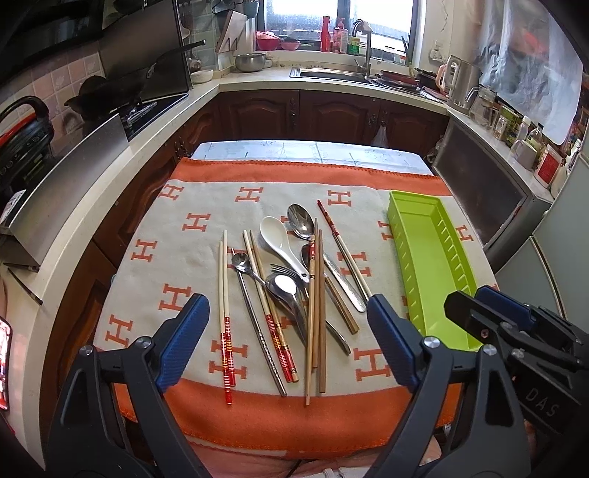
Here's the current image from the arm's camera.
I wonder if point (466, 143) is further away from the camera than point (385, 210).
Yes
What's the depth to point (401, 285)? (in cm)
32
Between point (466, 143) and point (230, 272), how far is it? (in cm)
104
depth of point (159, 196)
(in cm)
43
